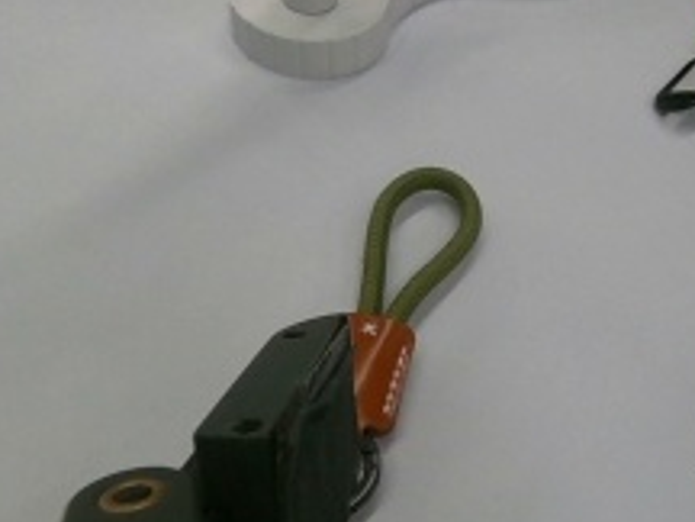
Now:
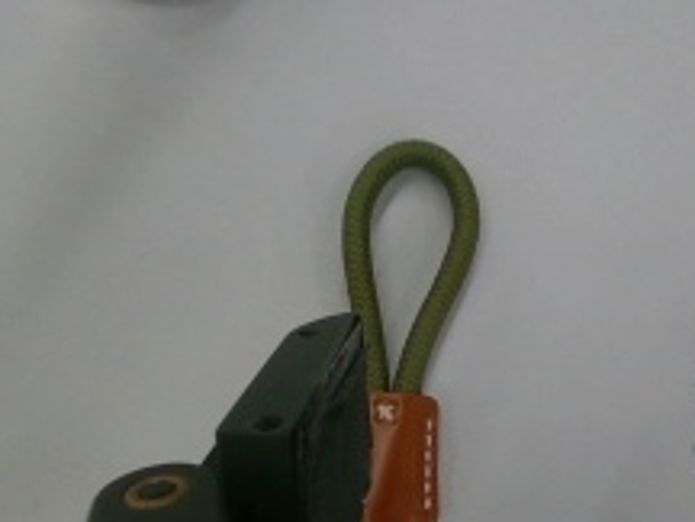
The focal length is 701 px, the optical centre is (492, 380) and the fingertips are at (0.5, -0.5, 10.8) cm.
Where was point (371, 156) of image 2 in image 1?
[395, 177]
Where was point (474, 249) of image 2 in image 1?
[472, 244]
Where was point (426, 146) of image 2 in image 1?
[441, 171]
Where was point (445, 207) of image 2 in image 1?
[454, 217]
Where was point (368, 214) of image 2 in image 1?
[388, 222]
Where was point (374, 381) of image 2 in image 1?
[367, 313]
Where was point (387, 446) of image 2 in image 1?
[364, 354]
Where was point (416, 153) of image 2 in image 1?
[433, 177]
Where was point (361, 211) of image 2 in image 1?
[383, 218]
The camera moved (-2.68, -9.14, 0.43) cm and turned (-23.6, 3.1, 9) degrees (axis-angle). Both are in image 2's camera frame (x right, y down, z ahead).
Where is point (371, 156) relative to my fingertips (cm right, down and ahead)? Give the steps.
Match in image 1: (395, 177)
Lens distortion: small
With the camera's turn undone = (395, 177) rotated by (23.6, -3.1, -9) degrees = (262, -178)
Parallax in y = -178 - 156 = -334 px
Pixels from centre = -178 - 380 = -558 px
Depth = (focal length * move down - pixels from centre * move ahead) / parallax = (701 * (-9.14) - (-558) * 0.43) / (-334) = (-6407.14 - (-239.94)) / (-334) = -6167.2 / (-334) = 18.5 cm
Right of the camera = (x - centre x) * depth / focal length = (371 - 492) * 18.5 / 701 = -3.2 cm
Down from the camera = (y - centre y) * depth / focal length = (156 - 380) * 18.5 / 701 = -5.9 cm
From the fingertips = (right, down, depth) - fingertips = (-3.2, -5.9, 18.5) - (0.5, -0.5, 10.8) = (-3.7, -5.4, 7.7) cm
Between the fingers? no
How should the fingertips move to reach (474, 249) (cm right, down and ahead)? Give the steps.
Match in image 1: (472, 244)
Lens distortion: small
With the camera's turn undone = (472, 244) rotated by (23.6, -3.1, -9) degrees = (375, -94)
Parallax in y = -94 - 249 = -343 px
Pixels from centre = -94 - 380 = -474 px
Depth = (focal length * move down - pixels from centre * move ahead) / parallax = (701 * (-9.14) - (-474) * 0.43) / (-343) = (-6407.14 - (-203.82)) / (-343) = -6203.32 / (-343) = 18.1 cm
Right of the camera = (x - centre x) * depth / focal length = (474 - 492) * 18.1 / 701 = -0.5 cm
Down from the camera = (y - centre y) * depth / focal length = (249 - 380) * 18.1 / 701 = -3.4 cm
From the fingertips = (right, down, depth) - fingertips = (-0.5, -3.4, 18.1) - (0.5, -0.5, 10.8) = (-1.0, -2.9, 7.3) cm
Between the fingers? no
